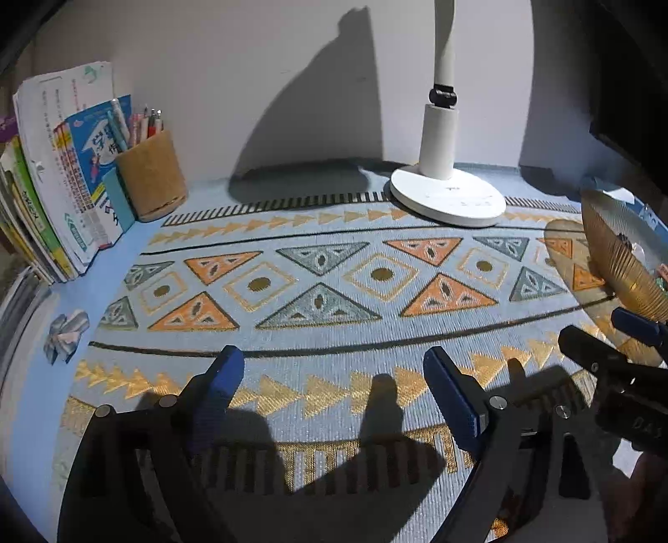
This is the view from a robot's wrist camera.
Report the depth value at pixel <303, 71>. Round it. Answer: 27 cm
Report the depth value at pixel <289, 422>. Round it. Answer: 12 cm
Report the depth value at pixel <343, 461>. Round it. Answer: 11 cm
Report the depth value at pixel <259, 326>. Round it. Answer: 17 cm
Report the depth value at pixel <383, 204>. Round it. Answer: 29 cm
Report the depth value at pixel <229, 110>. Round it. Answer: 29 cm
